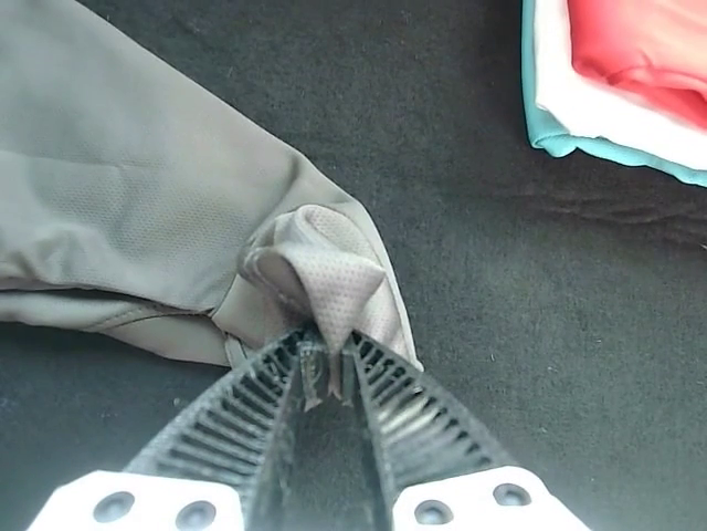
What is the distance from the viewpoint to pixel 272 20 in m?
0.244

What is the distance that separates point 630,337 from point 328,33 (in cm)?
19.9

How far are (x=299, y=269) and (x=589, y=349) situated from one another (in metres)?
0.166

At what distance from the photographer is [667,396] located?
0.219 meters

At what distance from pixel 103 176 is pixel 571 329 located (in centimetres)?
19.6

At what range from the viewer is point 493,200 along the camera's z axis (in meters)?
0.233

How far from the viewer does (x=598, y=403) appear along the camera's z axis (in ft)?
0.707

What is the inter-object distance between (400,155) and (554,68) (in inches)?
2.86

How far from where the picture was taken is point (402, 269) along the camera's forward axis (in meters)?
0.221

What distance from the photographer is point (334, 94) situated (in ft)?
0.780

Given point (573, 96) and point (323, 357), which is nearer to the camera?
point (323, 357)

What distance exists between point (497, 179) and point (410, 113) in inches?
2.04

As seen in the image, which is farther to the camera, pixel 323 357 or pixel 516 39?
pixel 516 39

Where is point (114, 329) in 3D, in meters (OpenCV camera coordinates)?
(-0.075, 0.023, 0.161)

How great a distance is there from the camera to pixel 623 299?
0.228 metres

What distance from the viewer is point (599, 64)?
0.184 meters

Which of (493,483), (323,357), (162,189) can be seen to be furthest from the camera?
(162,189)

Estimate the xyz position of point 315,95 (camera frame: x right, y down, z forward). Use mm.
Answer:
(-15, -76, 237)

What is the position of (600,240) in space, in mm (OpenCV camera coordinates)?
(117, -8, 234)

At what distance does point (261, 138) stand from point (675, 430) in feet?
0.692

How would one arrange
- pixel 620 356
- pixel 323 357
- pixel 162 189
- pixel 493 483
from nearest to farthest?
1. pixel 493 483
2. pixel 323 357
3. pixel 162 189
4. pixel 620 356

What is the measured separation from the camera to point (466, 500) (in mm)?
66
